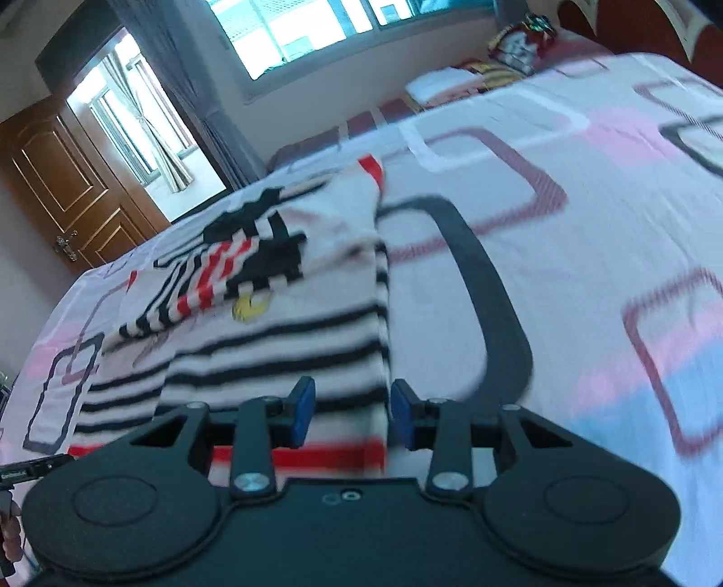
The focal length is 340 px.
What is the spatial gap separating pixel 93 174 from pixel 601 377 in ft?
8.585

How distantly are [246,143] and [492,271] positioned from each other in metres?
1.971

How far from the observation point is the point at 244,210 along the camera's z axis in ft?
1.616

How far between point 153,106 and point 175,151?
2.006ft

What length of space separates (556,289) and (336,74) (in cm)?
192.5

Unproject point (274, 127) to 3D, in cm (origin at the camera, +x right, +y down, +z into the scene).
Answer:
(-47.5, -108.3, 175.7)

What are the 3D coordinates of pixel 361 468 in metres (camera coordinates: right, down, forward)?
(0.004, 0.086, 0.168)

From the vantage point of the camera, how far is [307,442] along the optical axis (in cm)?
19.2

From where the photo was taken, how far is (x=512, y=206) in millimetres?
268

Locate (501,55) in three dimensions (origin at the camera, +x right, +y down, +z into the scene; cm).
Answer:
(72.8, -126.1, 119.8)

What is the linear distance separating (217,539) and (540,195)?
1.060ft

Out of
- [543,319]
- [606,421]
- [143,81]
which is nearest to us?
[606,421]

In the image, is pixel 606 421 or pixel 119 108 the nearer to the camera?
pixel 606 421

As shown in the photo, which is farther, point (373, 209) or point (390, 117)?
point (390, 117)

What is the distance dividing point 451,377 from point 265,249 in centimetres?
24.8

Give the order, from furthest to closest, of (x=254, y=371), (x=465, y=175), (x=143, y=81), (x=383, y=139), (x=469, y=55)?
(x=143, y=81) > (x=469, y=55) > (x=383, y=139) > (x=465, y=175) > (x=254, y=371)

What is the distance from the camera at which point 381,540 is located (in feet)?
0.151

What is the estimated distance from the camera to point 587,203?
0.232 m

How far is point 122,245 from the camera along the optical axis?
1.857 meters

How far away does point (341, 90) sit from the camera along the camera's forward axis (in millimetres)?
1638

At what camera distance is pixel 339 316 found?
0.253m

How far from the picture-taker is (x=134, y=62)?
88.21 inches
